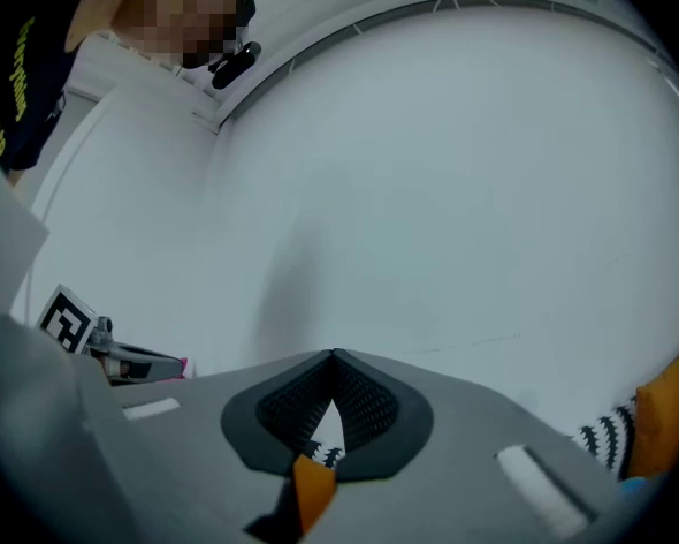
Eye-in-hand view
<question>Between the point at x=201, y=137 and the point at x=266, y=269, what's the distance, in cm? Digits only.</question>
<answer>139.4</answer>
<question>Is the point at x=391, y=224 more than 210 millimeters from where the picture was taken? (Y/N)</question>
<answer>Y</answer>
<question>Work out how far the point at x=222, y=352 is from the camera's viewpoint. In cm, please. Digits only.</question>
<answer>68.7</answer>
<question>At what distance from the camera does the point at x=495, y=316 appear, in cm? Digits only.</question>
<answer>27.5</answer>
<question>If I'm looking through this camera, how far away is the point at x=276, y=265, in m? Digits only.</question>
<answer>0.569</answer>
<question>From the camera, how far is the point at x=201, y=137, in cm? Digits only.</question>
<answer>94.6</answer>
